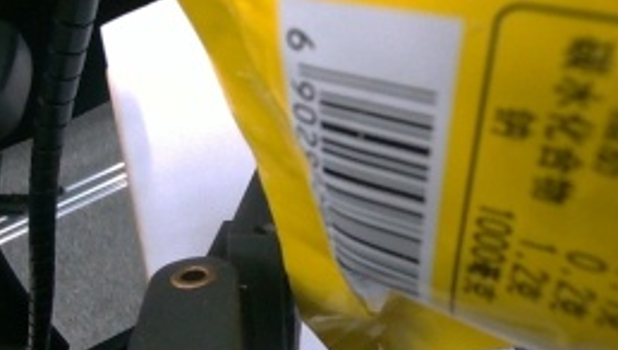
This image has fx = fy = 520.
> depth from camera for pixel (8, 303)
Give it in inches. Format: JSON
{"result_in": 13.1}
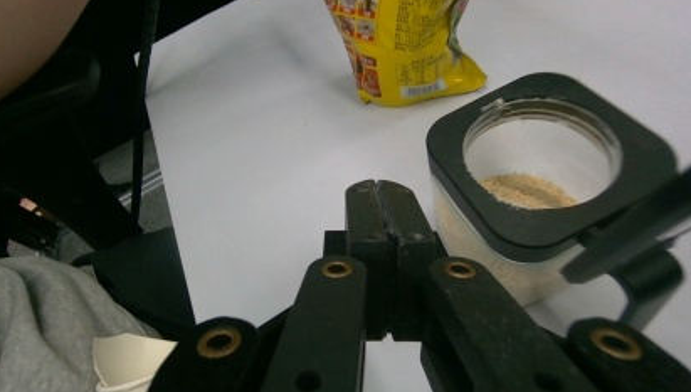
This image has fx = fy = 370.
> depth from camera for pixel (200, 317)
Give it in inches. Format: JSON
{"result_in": 9.4}
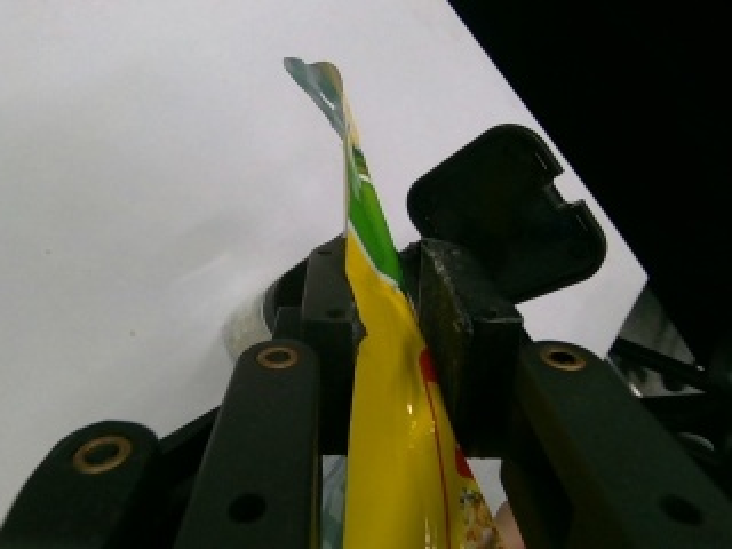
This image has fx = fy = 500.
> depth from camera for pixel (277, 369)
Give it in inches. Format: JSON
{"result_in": 2.8}
